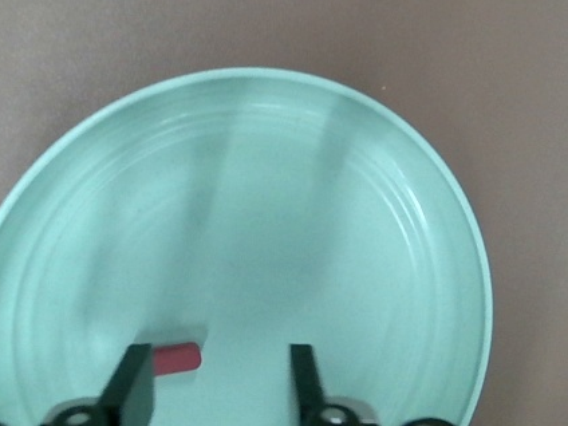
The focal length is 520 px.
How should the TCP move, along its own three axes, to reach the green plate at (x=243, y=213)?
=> right: 7 millimetres, up: 44 millimetres, forward: 42 millimetres
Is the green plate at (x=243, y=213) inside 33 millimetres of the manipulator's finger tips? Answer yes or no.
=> no
